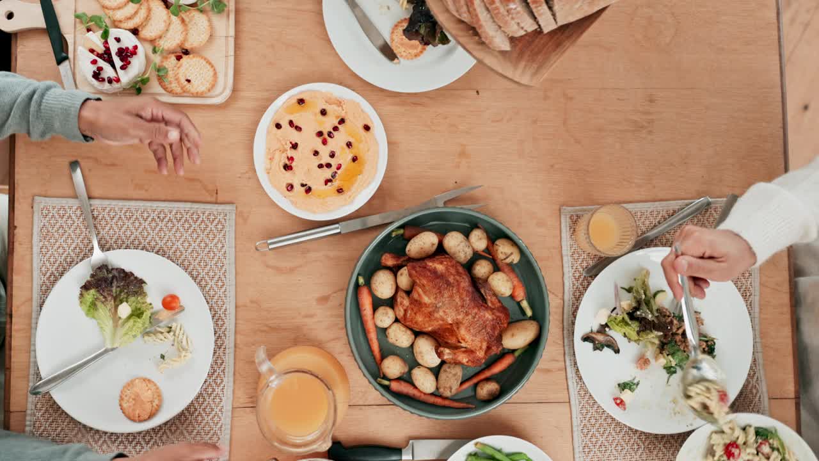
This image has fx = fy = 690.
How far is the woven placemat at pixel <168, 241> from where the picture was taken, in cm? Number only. 104
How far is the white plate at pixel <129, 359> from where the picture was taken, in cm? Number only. 101
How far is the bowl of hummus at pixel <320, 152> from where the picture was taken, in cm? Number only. 104
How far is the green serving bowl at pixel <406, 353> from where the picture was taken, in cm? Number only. 104
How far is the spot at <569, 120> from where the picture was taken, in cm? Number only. 108
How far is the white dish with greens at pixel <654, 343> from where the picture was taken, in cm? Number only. 103
